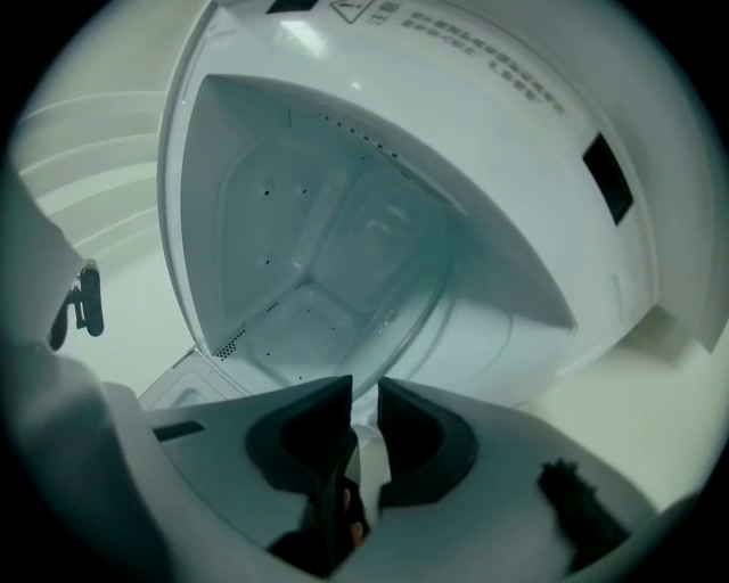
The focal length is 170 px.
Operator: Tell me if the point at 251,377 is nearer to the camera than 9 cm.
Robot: No.
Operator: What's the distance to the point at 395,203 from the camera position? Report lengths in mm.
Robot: About 248 mm.
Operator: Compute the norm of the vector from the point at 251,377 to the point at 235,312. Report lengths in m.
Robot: About 0.094 m.
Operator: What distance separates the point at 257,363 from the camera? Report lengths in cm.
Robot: About 22.1 cm.
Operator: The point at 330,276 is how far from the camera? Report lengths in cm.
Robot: About 36.4 cm.
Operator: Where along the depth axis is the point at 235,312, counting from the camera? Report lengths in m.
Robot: About 0.193 m.
